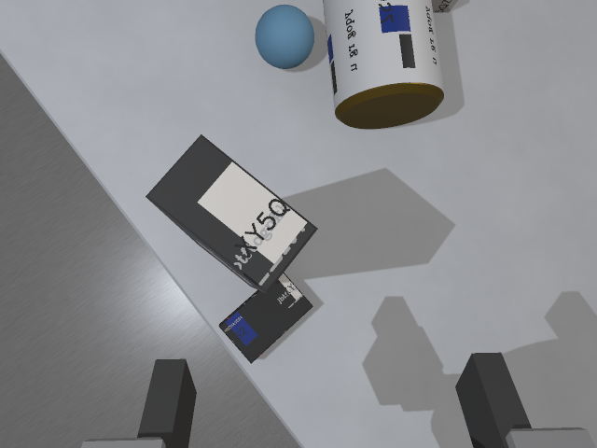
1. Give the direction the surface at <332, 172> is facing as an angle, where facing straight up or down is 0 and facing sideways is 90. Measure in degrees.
0
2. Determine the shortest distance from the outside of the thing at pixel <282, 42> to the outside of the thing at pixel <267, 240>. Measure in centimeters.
11.3
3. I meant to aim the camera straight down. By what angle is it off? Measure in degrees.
11
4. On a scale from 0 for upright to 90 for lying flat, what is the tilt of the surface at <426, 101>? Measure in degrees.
0
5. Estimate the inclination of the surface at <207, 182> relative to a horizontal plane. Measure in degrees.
0
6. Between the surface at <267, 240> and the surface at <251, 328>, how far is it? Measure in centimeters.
16.7
